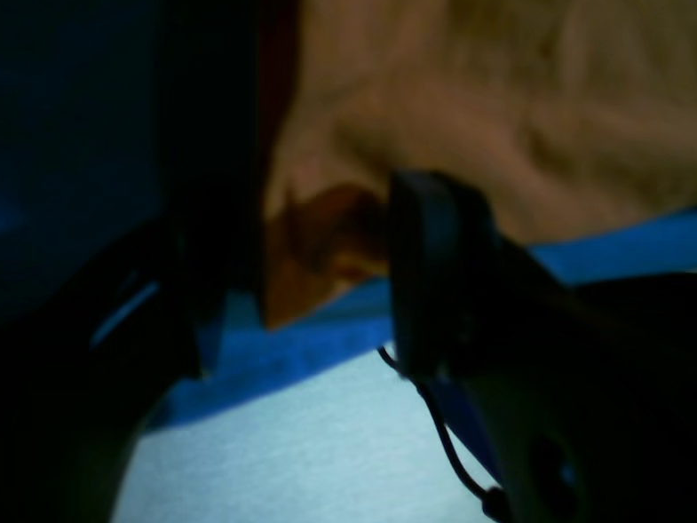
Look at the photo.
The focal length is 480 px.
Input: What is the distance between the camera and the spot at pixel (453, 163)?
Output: 13.0 centimetres
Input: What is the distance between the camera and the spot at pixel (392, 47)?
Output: 11.9 centimetres
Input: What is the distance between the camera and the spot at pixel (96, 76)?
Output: 9.7 centimetres
